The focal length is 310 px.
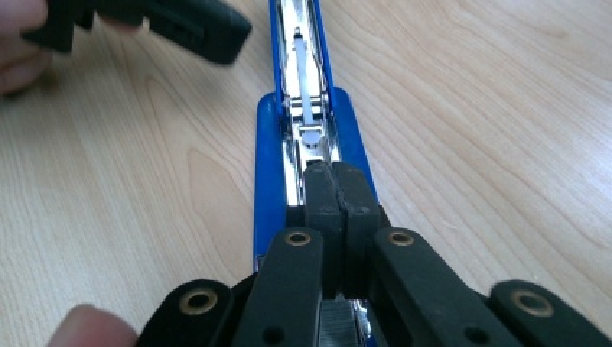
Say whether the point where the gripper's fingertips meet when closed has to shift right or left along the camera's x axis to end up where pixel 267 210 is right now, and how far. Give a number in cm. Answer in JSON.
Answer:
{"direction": "left", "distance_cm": 2.4}

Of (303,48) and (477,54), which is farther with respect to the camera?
(477,54)

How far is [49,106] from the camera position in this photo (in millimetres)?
177

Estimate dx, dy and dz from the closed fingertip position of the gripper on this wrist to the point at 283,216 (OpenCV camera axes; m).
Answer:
(-0.017, 0.010, 0.009)

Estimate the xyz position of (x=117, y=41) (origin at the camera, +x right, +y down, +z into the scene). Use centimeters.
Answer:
(-11.9, -8.3, 19.7)

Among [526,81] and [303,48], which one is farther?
[526,81]

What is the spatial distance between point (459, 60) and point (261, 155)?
0.130 m

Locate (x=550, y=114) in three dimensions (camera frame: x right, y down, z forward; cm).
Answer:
(13.0, -3.1, 16.6)

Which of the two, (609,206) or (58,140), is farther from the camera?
(58,140)

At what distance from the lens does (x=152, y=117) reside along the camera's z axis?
171 millimetres

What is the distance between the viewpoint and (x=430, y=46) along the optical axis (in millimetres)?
188

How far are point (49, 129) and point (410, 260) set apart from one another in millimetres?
198

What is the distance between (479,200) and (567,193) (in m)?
0.042

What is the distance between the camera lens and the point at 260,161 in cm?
14.6

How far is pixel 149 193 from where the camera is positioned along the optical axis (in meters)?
0.152

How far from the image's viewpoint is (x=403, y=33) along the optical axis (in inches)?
7.61

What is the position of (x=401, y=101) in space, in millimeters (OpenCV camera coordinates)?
(53, -39, 171)

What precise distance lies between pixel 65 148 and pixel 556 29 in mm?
292

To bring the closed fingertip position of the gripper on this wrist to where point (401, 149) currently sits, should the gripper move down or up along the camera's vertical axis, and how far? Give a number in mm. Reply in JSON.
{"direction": "up", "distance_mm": 18}

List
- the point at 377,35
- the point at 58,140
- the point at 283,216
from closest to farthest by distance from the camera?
the point at 283,216
the point at 58,140
the point at 377,35

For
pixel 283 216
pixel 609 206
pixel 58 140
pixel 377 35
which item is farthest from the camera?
pixel 377 35

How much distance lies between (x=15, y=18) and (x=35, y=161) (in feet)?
0.287

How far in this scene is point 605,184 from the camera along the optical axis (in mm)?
148

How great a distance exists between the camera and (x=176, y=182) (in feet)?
0.506

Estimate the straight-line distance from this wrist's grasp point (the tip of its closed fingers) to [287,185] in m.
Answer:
0.027

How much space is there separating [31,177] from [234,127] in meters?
0.105

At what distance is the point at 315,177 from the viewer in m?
0.093
